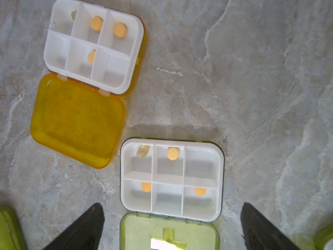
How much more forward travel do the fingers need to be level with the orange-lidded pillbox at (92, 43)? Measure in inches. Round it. 4 in
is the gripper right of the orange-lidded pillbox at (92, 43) yes
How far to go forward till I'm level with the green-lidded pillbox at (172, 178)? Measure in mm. 50 mm
